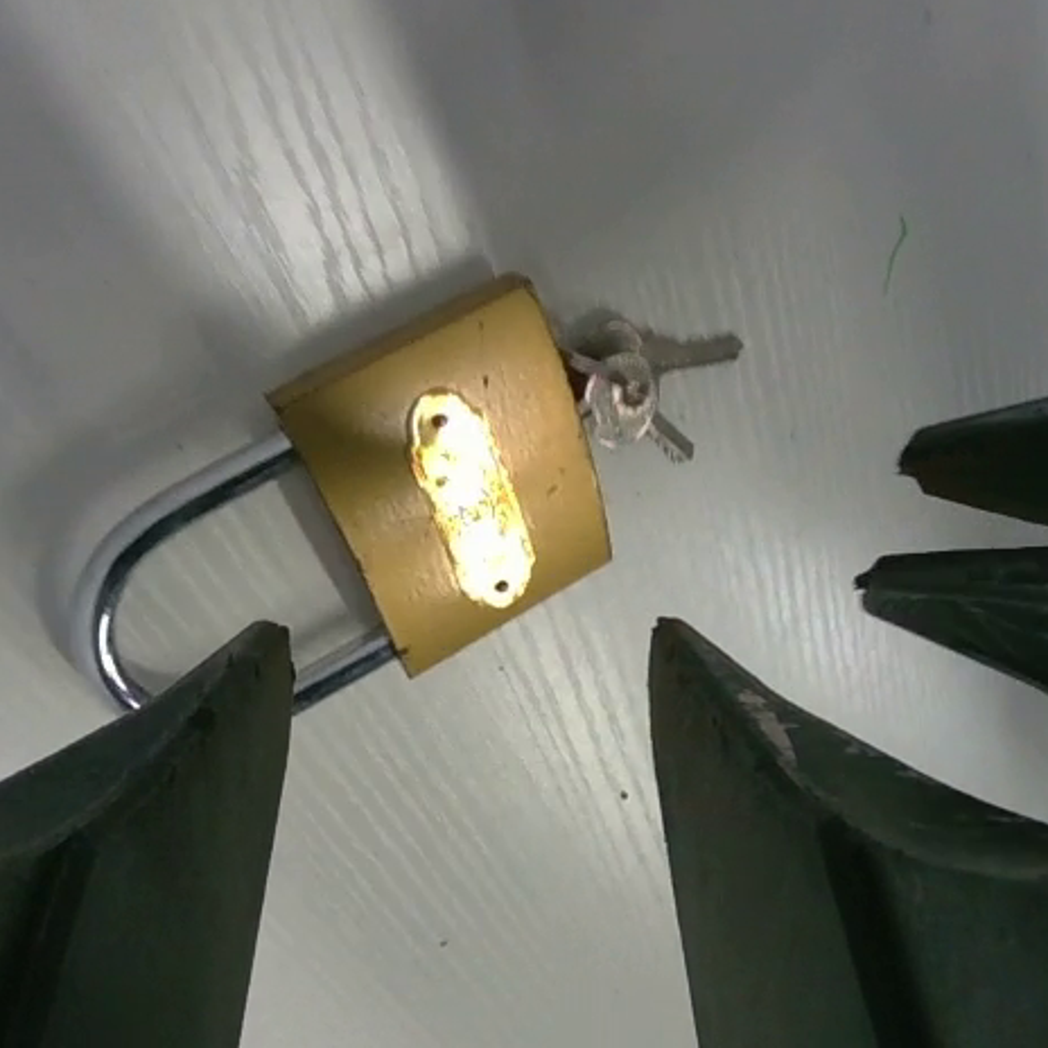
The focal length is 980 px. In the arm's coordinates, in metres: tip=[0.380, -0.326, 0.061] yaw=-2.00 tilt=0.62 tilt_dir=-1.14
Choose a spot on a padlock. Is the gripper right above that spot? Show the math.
Padlock: pixel (428, 428)
Where the gripper would land: (392, 545)
Error right in the picture ≈ 0.008 m
Error up in the picture ≈ 0.021 m
Picture right, in the arm's axes = (cos(yaw), sin(yaw)) = (cos(-2.00), sin(-2.00)) = (-0.416, -0.909)
Picture up, in the arm's axes = (-sin(yaw), cos(yaw)) = (0.909, -0.416)
Move = error right × picture right + error up × picture up = 0.008 × (-0.416, -0.909) + 0.021 × (0.909, -0.416) = (0.016, -0.016) m
Target = tip + move = (0.380, -0.326) + (0.016, -0.016) = (0.396, -0.342) m
Length of the move = √(0.016² + (-0.016)²) = 0.023 m
Lined up (within 0.02 m)? 0.023 ≥ 0.02, so no
